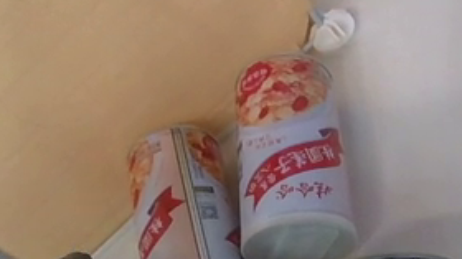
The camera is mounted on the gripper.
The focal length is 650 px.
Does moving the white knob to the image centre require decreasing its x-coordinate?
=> yes
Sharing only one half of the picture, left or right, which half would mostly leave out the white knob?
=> left
